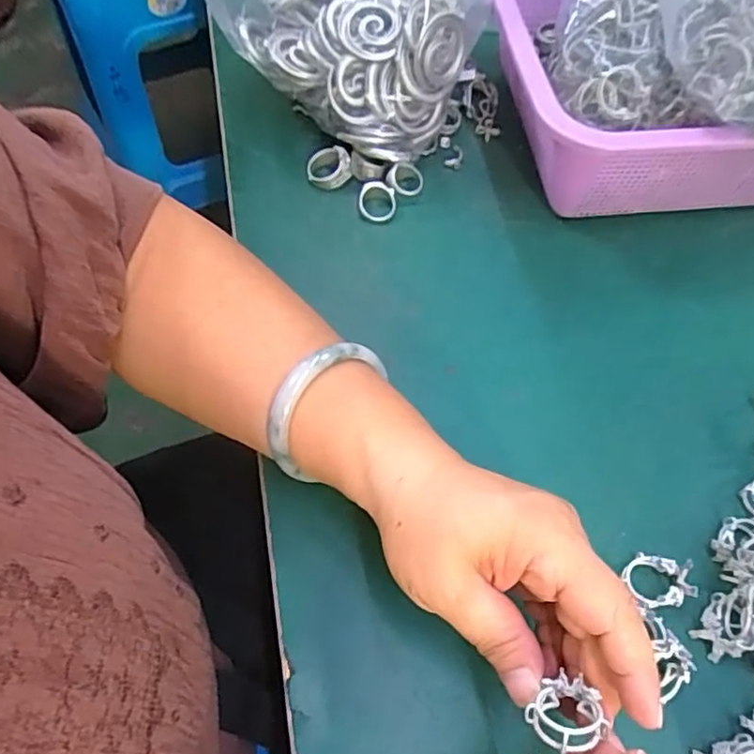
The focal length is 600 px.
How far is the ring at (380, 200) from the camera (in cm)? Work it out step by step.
Endpoints: (378, 180), (378, 224)
Real size: about 2.8 cm
Size in the image = 224 - 180 = 44 px
Distance from the camera = focal length * real size / size in the image = 600 * 2.8 / 44 = 38.2 cm
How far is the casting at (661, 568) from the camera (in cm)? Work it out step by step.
Endpoints: (620, 575), (688, 575)
Real size: about 3.3 cm
Size in the image = 688 - 620 = 68 px
Distance from the camera = focal length * real size / size in the image = 600 * 3.3 / 68 = 29.1 cm
